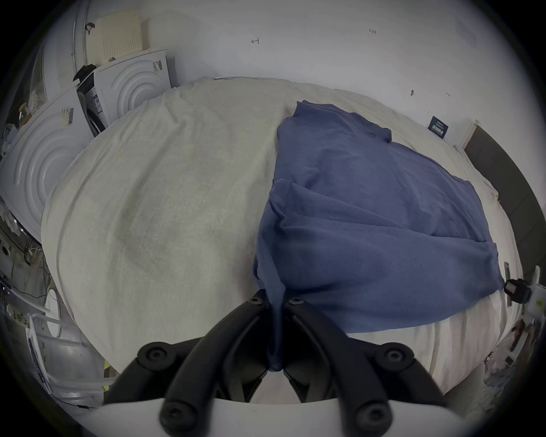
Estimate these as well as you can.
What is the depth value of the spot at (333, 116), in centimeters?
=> 27 centimeters, roughly.
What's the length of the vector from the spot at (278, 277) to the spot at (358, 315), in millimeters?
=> It comes to 72 millimeters.
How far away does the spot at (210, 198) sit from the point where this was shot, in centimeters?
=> Looks like 17 centimeters.
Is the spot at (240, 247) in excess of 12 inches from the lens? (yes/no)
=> No.
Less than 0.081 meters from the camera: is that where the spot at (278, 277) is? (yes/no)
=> No.
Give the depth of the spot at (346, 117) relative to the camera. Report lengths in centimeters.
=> 29 centimeters.
